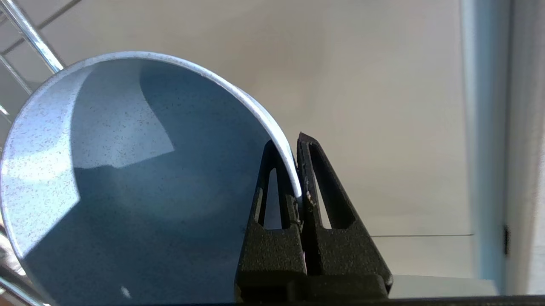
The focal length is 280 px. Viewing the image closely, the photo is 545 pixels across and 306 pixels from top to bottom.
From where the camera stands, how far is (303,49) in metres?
0.19

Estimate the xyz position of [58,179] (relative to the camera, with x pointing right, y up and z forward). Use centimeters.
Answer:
(-11.0, -1.2, 14.6)

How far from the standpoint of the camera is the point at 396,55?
6.93 inches

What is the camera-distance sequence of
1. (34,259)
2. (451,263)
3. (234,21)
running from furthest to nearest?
(451,263), (234,21), (34,259)

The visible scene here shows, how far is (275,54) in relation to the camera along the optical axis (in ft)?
0.65

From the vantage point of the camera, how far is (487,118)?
0.18 meters

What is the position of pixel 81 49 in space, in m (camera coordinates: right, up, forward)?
(-0.166, 0.095, 0.246)

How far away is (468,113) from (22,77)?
1.344 feet

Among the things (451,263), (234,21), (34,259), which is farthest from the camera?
(451,263)

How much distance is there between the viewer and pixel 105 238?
15.5 cm

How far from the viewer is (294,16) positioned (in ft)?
0.58

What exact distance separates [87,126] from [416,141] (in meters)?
0.22

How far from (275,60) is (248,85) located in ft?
0.11

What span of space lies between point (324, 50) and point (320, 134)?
0.07 metres

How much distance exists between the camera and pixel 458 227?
26.0cm

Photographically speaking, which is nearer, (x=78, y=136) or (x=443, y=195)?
(x=78, y=136)

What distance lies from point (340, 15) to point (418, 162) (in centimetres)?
13.3

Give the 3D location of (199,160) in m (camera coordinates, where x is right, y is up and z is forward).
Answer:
(-0.040, -0.002, 0.158)

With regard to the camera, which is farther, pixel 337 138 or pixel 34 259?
pixel 337 138

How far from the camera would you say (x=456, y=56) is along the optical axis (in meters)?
0.17

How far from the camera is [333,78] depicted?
19.9cm

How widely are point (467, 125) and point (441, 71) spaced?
4.7 centimetres

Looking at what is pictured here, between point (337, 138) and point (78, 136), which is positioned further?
point (337, 138)
